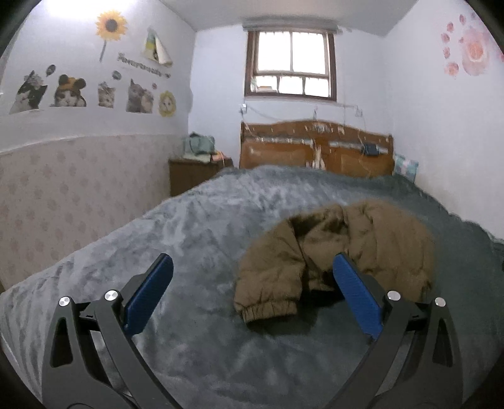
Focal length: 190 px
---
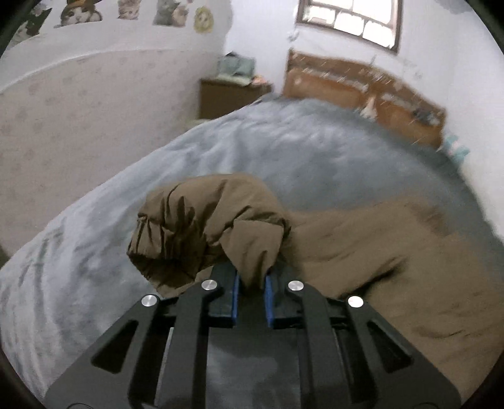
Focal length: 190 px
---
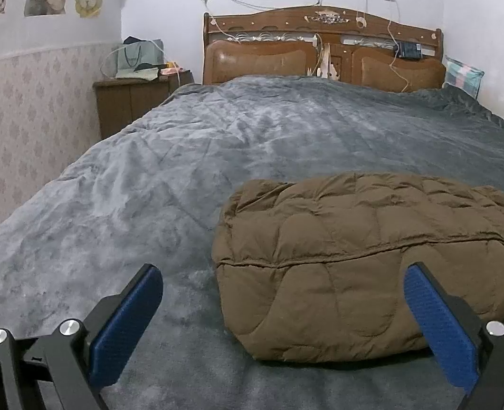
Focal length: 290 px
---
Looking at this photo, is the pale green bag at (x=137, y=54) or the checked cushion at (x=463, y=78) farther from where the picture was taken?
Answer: The pale green bag
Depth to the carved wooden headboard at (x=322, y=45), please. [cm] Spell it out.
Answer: One hundred eighty-five centimetres
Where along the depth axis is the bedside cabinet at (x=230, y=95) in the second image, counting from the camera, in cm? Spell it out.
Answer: One hundred fifty-six centimetres
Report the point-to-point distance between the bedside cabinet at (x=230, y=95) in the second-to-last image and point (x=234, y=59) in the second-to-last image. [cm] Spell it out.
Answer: Fifty-four centimetres
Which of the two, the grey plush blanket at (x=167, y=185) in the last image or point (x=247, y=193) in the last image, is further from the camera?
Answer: The grey plush blanket at (x=167, y=185) in the last image
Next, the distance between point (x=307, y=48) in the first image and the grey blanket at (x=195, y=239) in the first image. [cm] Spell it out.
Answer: Two hundred sixty-nine centimetres
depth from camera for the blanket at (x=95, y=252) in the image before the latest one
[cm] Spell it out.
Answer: Twenty-one centimetres
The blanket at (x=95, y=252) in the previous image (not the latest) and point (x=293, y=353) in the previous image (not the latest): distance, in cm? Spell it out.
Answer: Thirty centimetres
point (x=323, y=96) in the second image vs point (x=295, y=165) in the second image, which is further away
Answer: Point (x=323, y=96) in the second image
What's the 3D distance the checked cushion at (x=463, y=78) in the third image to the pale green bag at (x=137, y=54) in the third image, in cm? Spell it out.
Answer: Two hundred forty-four centimetres
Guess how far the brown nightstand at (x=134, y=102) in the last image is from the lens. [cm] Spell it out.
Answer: One hundred eighty-four centimetres
